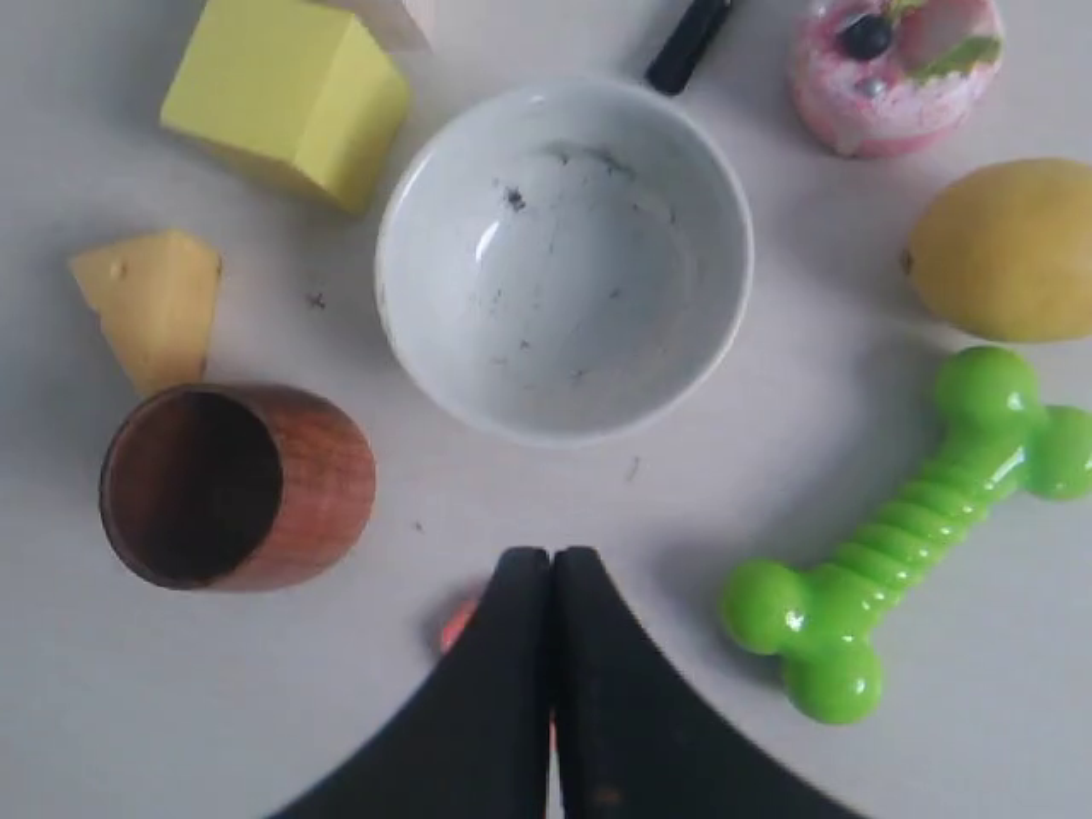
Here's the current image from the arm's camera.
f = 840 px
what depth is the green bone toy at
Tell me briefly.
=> Roughly 26.6 cm from the viewpoint.
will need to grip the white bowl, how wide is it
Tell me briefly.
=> Looks like 12.2 cm.
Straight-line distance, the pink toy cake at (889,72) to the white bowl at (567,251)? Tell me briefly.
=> roughly 12.4 cm
